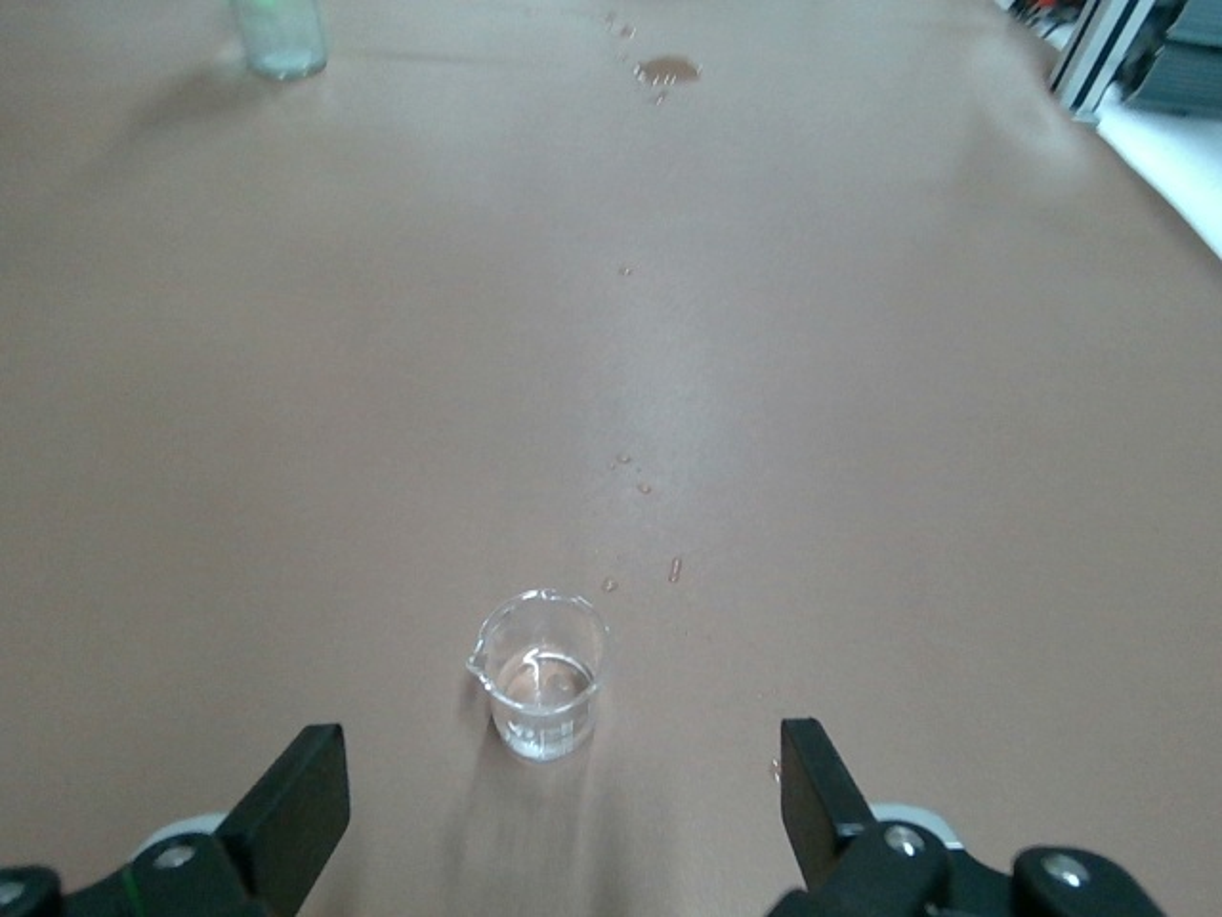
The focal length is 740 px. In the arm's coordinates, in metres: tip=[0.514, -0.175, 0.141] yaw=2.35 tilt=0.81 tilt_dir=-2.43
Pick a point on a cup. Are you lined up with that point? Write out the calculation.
Cup: at (537, 660)
Going straight down, the gripper lands at: (559, 869)
Gap right in the picture ≈ -0.013 m
Gap up in the picture ≈ 0.084 m
Picture right, in the arm's axes = (cos(yaw), sin(yaw)) = (cos(2.35), sin(2.35)) = (-0.703, 0.711)
Picture up, in the arm's axes = (-sin(yaw), cos(yaw)) = (-0.711, -0.703)
Move = gap right × picture right + gap up × picture up = -0.013 × (-0.703, 0.711) + 0.084 × (-0.711, -0.703) = (-0.051, -0.068) m
Goal = tip + move = (0.514, -0.175) + (-0.051, -0.068) = (0.463, -0.243) m
Distance to move = √((-0.051)² + (-0.068)²) = 0.085 m
Lined up (within 0.02 m)? 0.085 ≥ 0.02, so no
